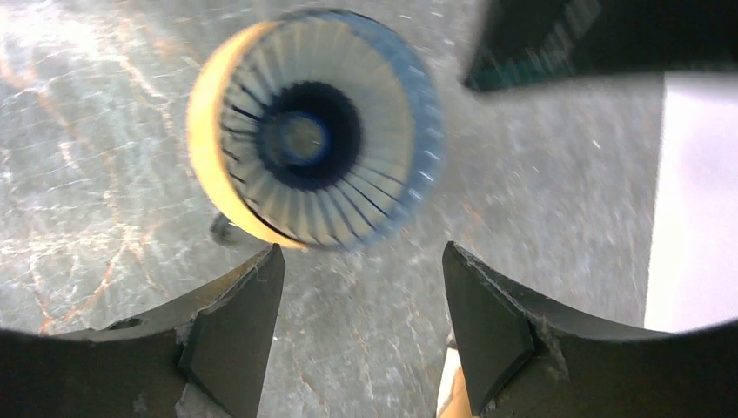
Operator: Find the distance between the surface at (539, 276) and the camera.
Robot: 43.1 centimeters
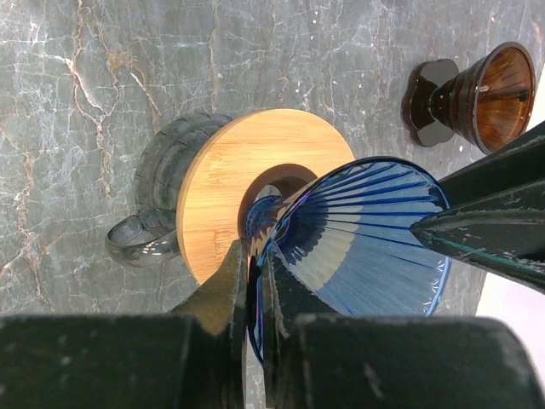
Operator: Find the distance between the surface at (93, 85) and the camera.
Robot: 23.9 centimeters
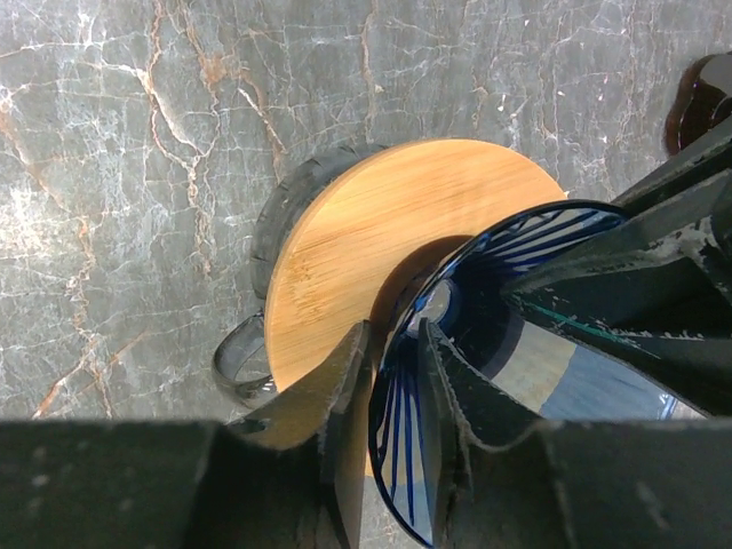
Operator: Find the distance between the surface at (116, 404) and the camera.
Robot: 23.9 centimeters
